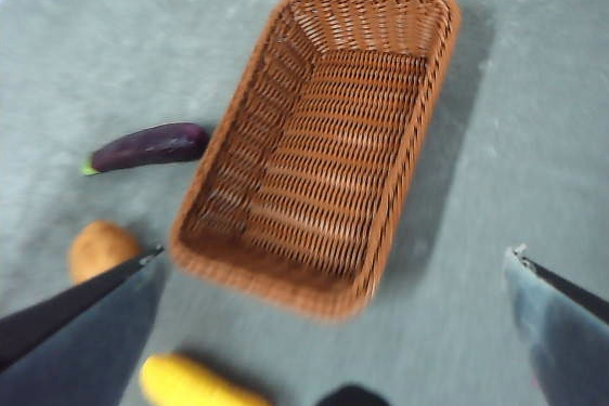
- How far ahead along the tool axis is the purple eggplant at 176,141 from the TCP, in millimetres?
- Still 359 millimetres.
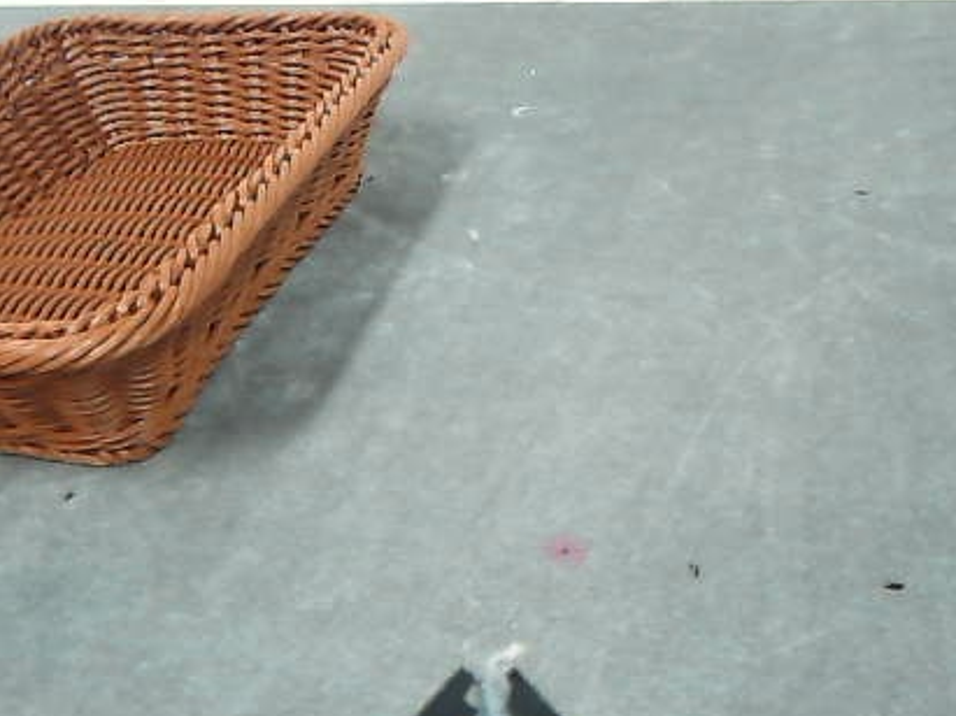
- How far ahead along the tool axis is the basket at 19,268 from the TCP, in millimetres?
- Still 309 millimetres.
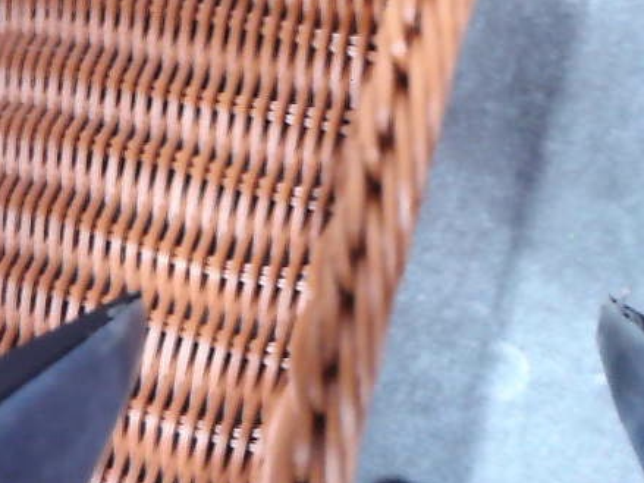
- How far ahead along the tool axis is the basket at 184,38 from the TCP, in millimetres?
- Still 75 millimetres.
